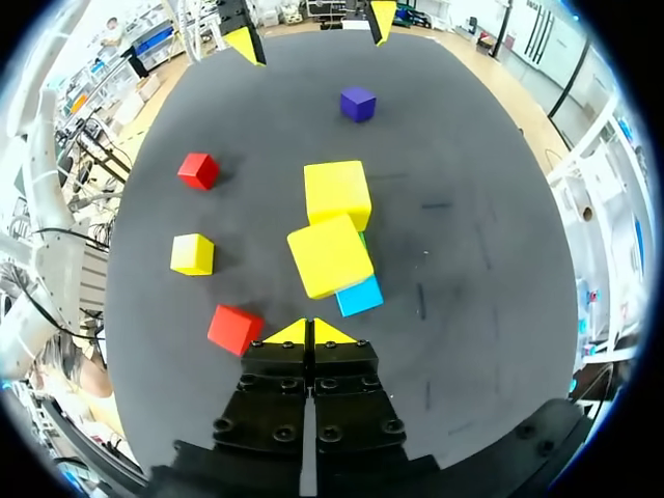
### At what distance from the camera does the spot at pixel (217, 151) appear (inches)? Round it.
It's 9 inches away.

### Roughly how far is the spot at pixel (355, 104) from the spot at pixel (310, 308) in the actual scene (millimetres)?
My estimate is 215 millimetres.

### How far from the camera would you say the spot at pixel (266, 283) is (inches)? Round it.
Close to 7 inches.

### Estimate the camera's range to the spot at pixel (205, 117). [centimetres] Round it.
Maybe 26 centimetres.

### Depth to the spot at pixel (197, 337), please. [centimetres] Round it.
Roughly 17 centimetres.

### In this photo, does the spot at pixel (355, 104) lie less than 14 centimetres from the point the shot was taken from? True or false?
False.

